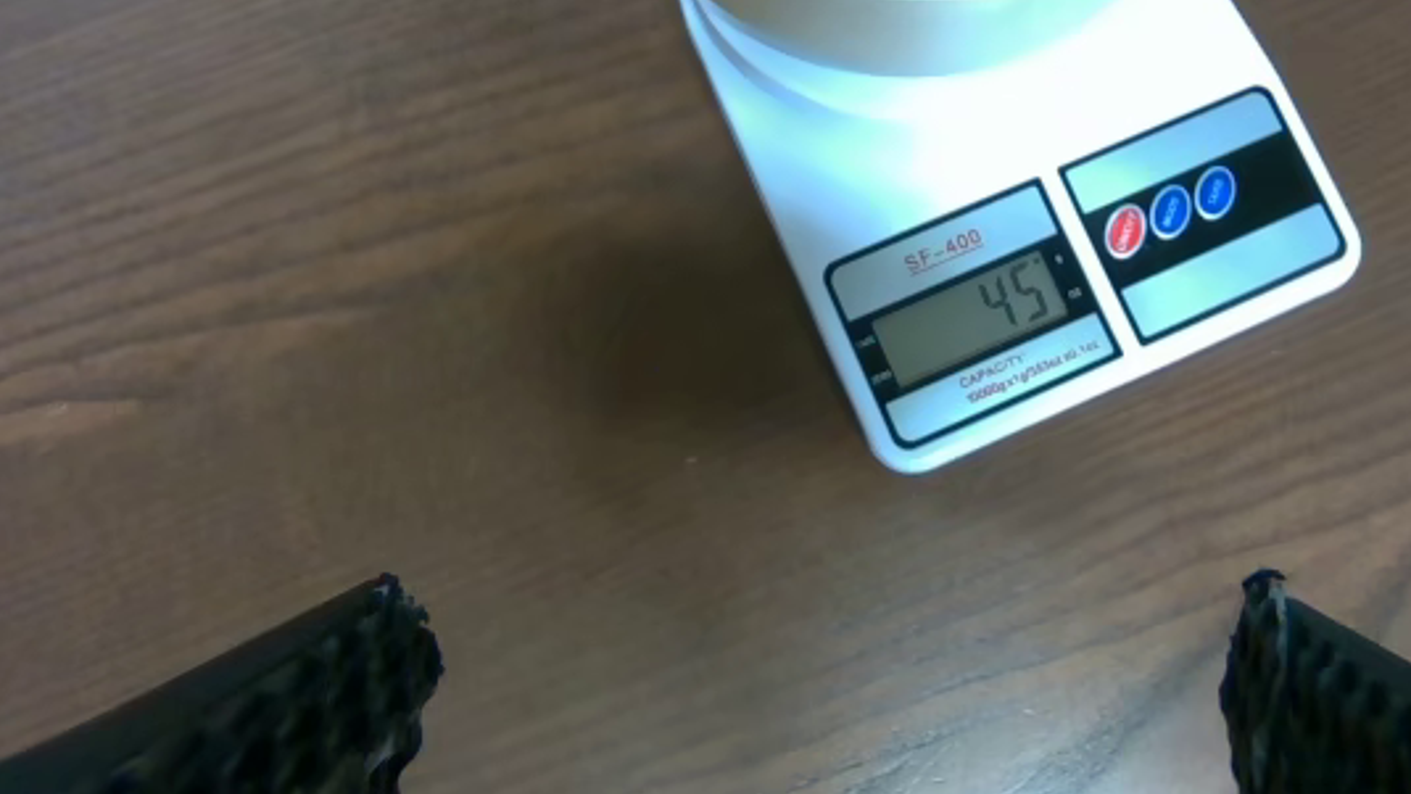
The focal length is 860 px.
With the gripper opened to 0.3 inches, will the grey display fit between the fingers?
no
Measure longest side of the grey display. (Unit: inches)
2.0 inches
Distance of the blue MODE button @ column 1217, row 185 relative to the grey display @ column 995, row 304, in inches?
2.9 inches
